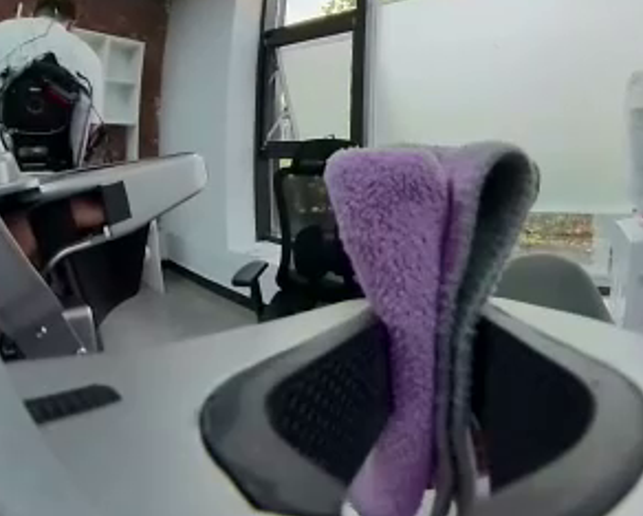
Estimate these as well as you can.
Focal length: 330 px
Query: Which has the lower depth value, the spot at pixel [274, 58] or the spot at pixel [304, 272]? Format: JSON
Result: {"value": "spot at pixel [304, 272]"}
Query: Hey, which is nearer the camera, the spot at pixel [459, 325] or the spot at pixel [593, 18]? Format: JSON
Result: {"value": "spot at pixel [459, 325]"}
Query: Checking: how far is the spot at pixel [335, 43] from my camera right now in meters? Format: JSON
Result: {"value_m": 1.90}
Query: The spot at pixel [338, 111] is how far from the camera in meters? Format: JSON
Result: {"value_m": 2.02}
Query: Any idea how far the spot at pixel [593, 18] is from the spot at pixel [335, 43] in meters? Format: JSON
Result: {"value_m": 1.60}
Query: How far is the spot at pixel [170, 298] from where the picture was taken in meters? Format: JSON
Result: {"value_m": 2.59}
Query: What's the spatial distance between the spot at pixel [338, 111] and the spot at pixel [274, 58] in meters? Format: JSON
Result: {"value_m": 0.74}
